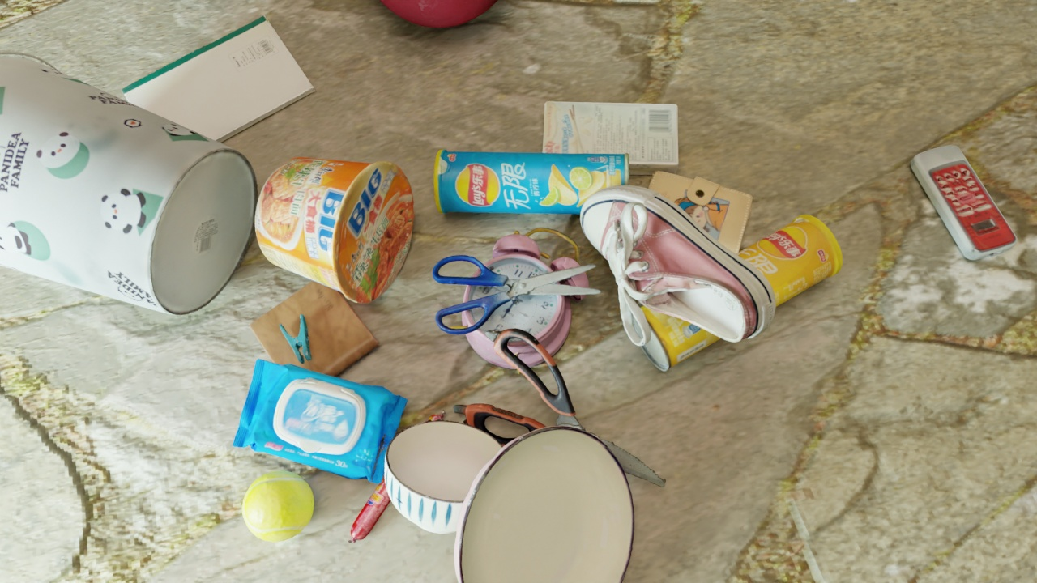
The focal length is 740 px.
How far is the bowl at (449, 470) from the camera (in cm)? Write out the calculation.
Edges: (466, 424), (412, 523)
True span across the line of sight ≈ 10.5 cm
Apparent span = √((466 − 412)² + (523 − 424)²) = 113 px
Distance = focal length × true span / apparent span = 740 × 10.5 / 113 = 68.8 cm
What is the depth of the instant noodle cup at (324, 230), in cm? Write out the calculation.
Edges: (254, 225), (413, 225)
True span across the line of sight ≈ 16.9 cm
Apparent span = 413 − 254 = 159 px
Distance = focal length × true span / apparent span = 740 × 16.9 / 159 = 78.7 cm
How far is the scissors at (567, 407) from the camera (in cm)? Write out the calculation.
Edges: (457, 411), (663, 479)
True span across the line of sight ≈ 20.9 cm
Apparent span = √((663 − 457)² + (479 − 411)²) = 217 px
Distance = focal length × true span / apparent span = 740 × 20.9 / 217 = 71.3 cm
